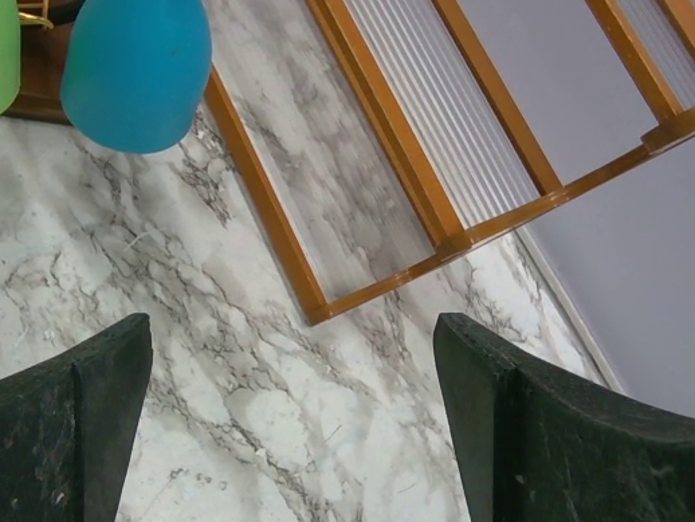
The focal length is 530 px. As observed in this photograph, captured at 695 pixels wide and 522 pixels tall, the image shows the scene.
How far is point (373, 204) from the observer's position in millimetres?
545

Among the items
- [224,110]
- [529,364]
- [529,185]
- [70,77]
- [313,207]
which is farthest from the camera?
[313,207]

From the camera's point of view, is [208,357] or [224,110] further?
[224,110]

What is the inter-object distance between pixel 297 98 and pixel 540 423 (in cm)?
50.4

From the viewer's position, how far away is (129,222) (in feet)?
1.35

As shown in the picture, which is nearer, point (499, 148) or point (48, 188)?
point (48, 188)

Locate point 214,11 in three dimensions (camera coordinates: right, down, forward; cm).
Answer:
(-13.7, -25.5, 52.9)

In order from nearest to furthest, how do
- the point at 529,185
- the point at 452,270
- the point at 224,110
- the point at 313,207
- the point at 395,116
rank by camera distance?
the point at 395,116, the point at 529,185, the point at 224,110, the point at 313,207, the point at 452,270

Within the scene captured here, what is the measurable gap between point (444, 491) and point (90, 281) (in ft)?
1.14

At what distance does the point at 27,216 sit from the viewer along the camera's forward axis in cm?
37.5

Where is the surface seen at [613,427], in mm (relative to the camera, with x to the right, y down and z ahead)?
(34, 21, 68)

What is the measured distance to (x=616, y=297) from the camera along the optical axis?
0.62 meters

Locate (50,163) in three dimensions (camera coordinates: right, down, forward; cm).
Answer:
(-23.1, -7.6, 39.6)

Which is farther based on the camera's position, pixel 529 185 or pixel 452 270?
pixel 452 270

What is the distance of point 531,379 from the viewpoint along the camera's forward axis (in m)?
0.10

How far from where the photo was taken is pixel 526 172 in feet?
1.43

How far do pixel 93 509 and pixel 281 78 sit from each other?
19.63 inches

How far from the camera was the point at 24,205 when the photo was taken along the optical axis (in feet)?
1.24

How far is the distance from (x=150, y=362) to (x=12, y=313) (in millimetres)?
268

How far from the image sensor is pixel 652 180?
0.55 metres

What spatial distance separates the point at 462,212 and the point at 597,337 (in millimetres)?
368

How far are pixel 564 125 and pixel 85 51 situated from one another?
47.8cm

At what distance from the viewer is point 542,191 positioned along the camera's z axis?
0.43 metres
